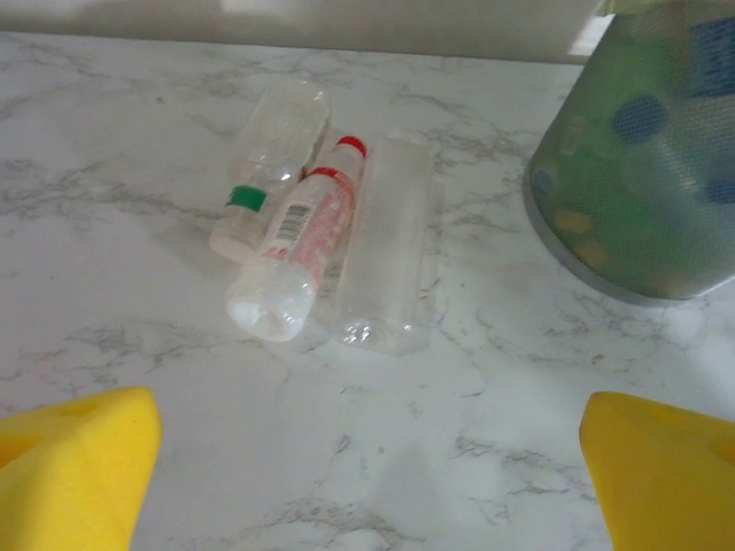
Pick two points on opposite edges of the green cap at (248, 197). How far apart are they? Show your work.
Real size ≈ 2.6 cm
Opposite edges: (231, 193), (263, 201)
Size in pixels = sqrt((263 - 231)^2 + (201 - 193)^2) = 33 px
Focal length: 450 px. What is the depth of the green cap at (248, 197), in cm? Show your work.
Distance from the camera = focal length * real size / size in pixels = 450 * 2.6 / 33 = 35.5 cm
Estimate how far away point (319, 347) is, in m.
0.336
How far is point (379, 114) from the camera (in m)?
0.475
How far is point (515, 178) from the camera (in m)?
0.464
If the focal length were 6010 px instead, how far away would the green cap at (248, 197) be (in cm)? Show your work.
Distance from the camera = focal length * real size / size in pixels = 6010 * 2.6 / 33 = 473.5 cm
